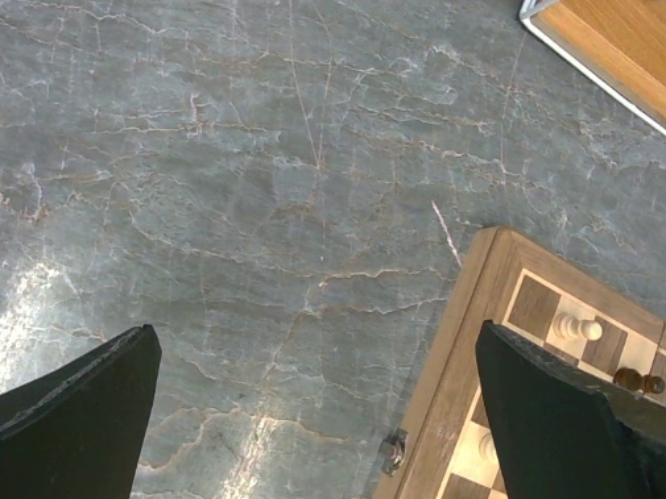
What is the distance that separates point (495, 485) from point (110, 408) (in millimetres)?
273

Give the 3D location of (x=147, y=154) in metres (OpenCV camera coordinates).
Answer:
(-0.094, -0.048, 0.289)

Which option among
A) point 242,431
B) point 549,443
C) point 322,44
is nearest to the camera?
point 549,443

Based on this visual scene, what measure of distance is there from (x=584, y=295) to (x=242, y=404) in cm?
21.9

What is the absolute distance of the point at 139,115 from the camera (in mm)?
288

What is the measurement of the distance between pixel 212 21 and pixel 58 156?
0.107 metres

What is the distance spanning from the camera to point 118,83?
28.5 cm

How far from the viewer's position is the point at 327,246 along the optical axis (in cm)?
32.1

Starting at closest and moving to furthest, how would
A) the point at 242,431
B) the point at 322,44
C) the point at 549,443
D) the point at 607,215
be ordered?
the point at 549,443 → the point at 242,431 → the point at 322,44 → the point at 607,215

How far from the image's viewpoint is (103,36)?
0.933 feet

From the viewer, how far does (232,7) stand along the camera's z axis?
0.310 m

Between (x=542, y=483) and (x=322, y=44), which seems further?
(x=322, y=44)

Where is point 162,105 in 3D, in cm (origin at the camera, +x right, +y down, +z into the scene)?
(-8.7, -7.4, 29.3)

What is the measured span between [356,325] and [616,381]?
174 mm

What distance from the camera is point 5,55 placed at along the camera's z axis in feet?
0.878

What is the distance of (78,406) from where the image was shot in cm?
9.7

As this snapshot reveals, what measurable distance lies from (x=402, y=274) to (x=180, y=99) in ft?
0.517

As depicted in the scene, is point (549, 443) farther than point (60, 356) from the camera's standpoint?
No

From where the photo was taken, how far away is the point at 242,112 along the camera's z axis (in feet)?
1.010

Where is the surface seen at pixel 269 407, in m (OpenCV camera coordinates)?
(-0.034, 0.085, 0.303)

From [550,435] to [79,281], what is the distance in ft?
0.773

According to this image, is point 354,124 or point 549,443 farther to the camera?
point 354,124

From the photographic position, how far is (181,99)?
0.297 m
